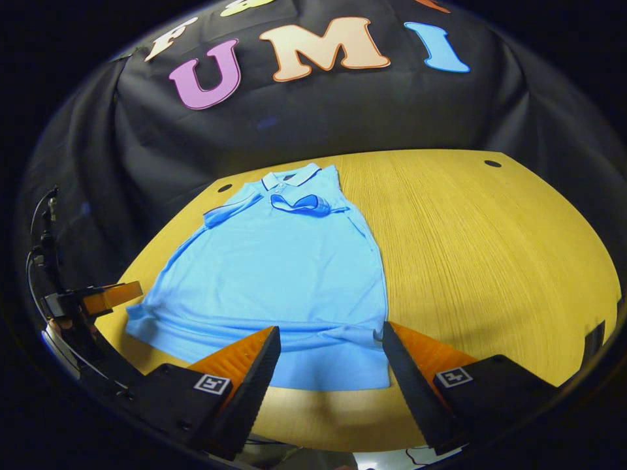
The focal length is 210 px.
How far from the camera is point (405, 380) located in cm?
7.8

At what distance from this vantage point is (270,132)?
23.51 inches

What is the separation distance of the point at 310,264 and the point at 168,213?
82.2 cm

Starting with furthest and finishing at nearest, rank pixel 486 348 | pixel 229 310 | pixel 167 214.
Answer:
pixel 167 214
pixel 229 310
pixel 486 348

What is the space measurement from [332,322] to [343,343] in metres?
0.030

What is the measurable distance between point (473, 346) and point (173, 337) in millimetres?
363

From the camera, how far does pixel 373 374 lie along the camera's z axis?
143mm

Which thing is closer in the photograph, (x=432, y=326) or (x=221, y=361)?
(x=221, y=361)

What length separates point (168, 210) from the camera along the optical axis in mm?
757

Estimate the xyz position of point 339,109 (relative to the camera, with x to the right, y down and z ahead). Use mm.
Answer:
(71, -432, 524)

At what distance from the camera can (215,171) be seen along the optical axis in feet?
2.318

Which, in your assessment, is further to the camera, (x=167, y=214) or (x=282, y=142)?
(x=167, y=214)

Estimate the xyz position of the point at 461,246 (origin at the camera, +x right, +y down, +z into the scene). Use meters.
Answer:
(0.197, 0.016, 0.230)

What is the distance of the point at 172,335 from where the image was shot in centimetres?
21.3

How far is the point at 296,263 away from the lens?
287mm

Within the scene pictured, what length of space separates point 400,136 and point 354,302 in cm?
60.3

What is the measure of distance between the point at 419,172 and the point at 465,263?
0.310m

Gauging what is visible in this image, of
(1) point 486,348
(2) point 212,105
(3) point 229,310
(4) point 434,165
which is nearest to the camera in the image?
(1) point 486,348

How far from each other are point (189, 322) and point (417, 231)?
35.5 cm

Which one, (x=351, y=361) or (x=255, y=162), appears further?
(x=255, y=162)

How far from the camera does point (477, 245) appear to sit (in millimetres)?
222

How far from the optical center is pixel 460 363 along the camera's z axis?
2.69 inches

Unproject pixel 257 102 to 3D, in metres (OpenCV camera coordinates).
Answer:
(-0.185, -0.472, 0.520)
